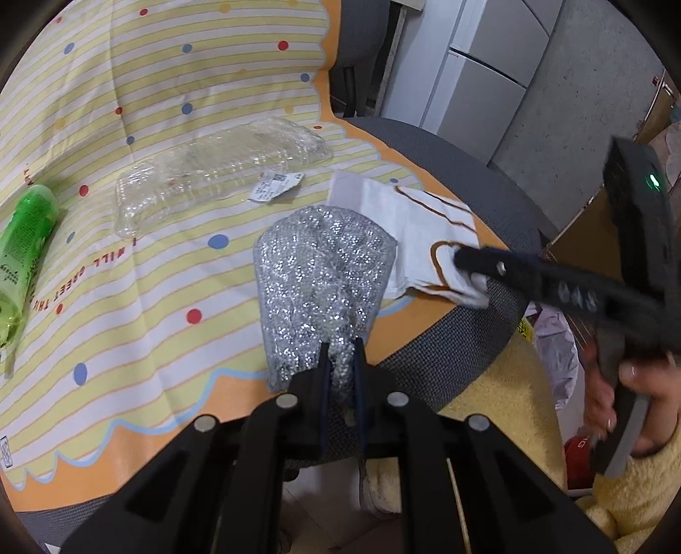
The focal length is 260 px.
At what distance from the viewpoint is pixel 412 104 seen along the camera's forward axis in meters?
0.541

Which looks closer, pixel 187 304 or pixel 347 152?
pixel 187 304

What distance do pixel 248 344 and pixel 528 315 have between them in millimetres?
599

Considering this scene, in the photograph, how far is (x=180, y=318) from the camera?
0.433ft

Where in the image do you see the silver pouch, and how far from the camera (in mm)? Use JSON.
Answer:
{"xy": [323, 290], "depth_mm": 130}

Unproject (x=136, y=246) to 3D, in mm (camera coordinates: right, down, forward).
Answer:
(-156, -32, 156)

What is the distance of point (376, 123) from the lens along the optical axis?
1.112 feet

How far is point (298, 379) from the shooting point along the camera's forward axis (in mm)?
94

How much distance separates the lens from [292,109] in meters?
0.315

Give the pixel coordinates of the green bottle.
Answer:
(21, 260)

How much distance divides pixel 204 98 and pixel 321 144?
168mm

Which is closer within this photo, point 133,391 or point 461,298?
point 133,391

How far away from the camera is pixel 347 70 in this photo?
0.315m

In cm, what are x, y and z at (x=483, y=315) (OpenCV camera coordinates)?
(10.9, 2.1, 17.7)

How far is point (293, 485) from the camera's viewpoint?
0.448 metres

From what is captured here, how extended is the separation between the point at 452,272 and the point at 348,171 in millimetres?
151

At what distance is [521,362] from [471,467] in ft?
0.641

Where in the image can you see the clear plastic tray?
[221,170]

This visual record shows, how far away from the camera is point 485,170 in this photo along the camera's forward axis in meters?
0.298

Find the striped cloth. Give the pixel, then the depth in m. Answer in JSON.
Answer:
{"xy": [127, 277], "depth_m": 0.141}

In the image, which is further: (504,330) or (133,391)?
(504,330)
